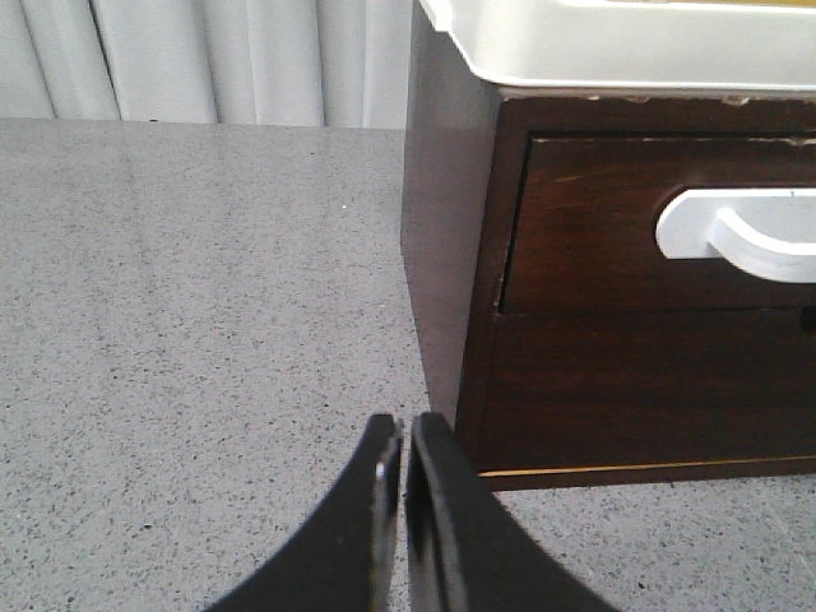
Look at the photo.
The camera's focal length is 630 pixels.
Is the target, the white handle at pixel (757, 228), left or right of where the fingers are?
right
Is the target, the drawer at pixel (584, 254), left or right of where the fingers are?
right
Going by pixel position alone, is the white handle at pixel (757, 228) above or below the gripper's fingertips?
above
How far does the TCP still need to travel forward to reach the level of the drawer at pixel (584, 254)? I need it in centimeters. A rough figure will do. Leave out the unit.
14
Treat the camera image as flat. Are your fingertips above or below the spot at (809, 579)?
above
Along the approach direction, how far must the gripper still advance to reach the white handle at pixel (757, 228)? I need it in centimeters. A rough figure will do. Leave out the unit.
14
